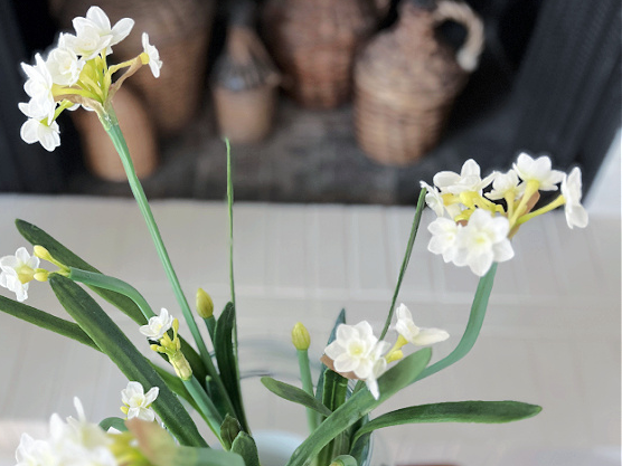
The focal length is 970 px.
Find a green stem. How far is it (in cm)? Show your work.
Pixel: (153, 231)
Edge pixels: (106, 111), (216, 377)
Apparent size = √((216 − 106)² + (377 − 111)²) = 288 px
Actual size ≈ 19.9 cm
Depth = focal length × actual size ÷ apparent size = 970 × 19.9 ÷ 288 = 67.0 cm
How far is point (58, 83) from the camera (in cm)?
62.1
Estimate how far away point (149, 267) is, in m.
1.347
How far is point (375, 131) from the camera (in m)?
1.504
